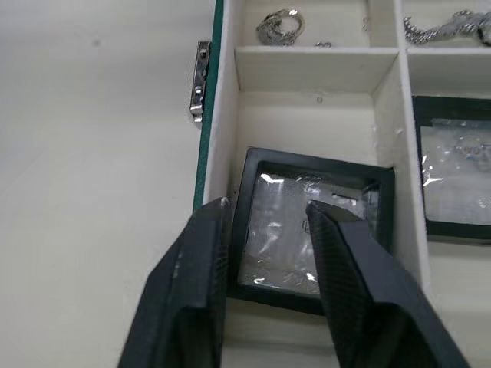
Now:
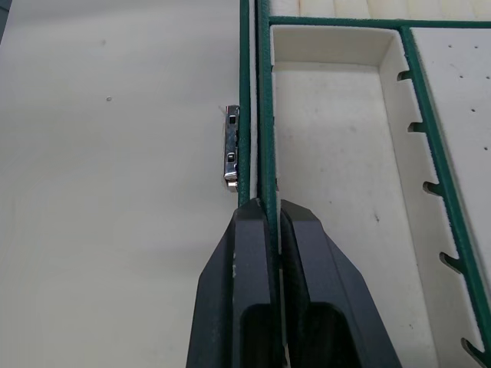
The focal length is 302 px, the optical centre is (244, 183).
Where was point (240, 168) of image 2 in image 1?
[203, 101]
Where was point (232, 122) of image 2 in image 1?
[202, 57]
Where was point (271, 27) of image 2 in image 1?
moved
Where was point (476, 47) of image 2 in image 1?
out of view
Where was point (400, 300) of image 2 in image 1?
hidden
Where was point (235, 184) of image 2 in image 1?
[201, 119]
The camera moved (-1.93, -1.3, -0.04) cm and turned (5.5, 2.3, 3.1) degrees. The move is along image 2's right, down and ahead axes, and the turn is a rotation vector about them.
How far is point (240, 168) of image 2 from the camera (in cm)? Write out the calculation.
In image 1: (203, 101)
Lens distortion: small
Corrected for the turn = (203, 101) rotated by (-5.5, -2.3, -3.1) degrees = (188, 134)
Shift in x = 188 − 240 = -52 px
Pixels from centre = 188 − 244 = -56 px
Depth = (focal length × move right − pixels from centre × move ahead) / shift = (302 × (-1.93) − (-56) × (-0.04)) / (-52) = (-582.86 − 2.24) / (-52) = -585.1 / (-52) = 11.3 cm
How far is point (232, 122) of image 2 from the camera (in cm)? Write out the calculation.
In image 1: (202, 57)
Lens distortion: small
Corrected for the turn = (202, 57) rotated by (-5.5, -2.3, -3.1) degrees = (185, 92)
Shift in x = 185 − 232 = -47 px
Pixels from centre = 185 − 244 = -59 px
Depth = (focal length × move right − pixels from centre × move ahead) / shift = (302 × (-1.93) − (-59) × (-0.04)) / (-47) = (-582.86 − 2.36) / (-47) = -585.22 / (-47) = 12.5 cm
